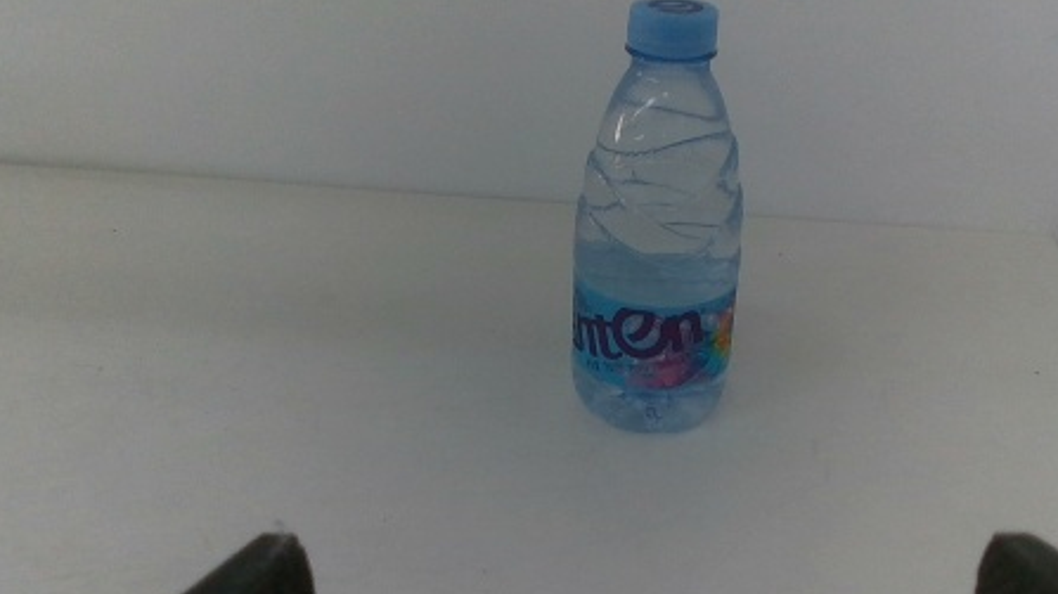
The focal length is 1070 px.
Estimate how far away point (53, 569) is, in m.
0.36
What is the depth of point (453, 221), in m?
0.61
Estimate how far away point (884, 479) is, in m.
0.42
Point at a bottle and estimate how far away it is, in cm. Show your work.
Position in the image: (663, 202)
Edges: (579, 210), (742, 219)
Apparent span = sqrt((742 - 579)**2 + (219 - 210)**2) = 163 px
Real span ~ 6.2 cm
Depth = focal length * real span / apparent span = 1070 * 6.2 / 163 = 40.7 cm
